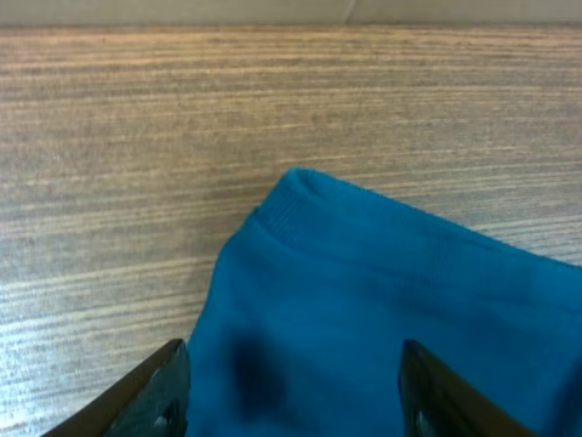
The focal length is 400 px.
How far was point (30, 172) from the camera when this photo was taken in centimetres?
13.4

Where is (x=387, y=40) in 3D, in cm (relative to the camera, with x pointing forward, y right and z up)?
(17.5, 4.3, 8.0)

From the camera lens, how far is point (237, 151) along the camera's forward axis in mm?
148

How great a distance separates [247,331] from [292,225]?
0.039 metres

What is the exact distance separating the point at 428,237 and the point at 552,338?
60 mm

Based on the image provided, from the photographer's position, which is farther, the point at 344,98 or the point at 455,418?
the point at 344,98

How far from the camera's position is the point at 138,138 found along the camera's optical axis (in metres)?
0.144

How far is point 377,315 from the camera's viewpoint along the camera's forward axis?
0.448ft

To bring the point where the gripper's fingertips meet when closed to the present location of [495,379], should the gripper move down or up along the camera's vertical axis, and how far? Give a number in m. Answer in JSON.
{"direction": "down", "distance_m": 0.023}

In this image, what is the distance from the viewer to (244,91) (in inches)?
6.14

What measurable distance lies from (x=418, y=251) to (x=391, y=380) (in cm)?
4.6

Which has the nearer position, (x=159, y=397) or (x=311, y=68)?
(x=159, y=397)

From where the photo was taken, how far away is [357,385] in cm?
12.9

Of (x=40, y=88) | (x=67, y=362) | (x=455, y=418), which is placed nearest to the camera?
(x=455, y=418)

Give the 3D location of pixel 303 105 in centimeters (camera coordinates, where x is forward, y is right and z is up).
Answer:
(15.8, 0.5, 4.6)

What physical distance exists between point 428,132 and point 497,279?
65 millimetres

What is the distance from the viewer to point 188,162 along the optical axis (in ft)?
0.473

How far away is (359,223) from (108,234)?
0.086 metres

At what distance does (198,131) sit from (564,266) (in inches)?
5.93

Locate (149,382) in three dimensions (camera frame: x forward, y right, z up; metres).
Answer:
(0.072, -0.026, -0.030)

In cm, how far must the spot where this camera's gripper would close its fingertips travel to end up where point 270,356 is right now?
3.4

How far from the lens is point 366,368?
13.1 cm

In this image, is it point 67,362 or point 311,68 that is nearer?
point 67,362

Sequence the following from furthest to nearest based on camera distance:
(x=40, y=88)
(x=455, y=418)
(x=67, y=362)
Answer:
(x=40, y=88), (x=67, y=362), (x=455, y=418)

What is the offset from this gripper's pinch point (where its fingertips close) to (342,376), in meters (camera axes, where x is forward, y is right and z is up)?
(0.034, 0.016, -0.018)

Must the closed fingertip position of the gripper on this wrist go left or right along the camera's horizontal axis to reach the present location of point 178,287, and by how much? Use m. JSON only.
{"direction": "left", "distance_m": 0.038}

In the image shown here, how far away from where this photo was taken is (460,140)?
165 mm
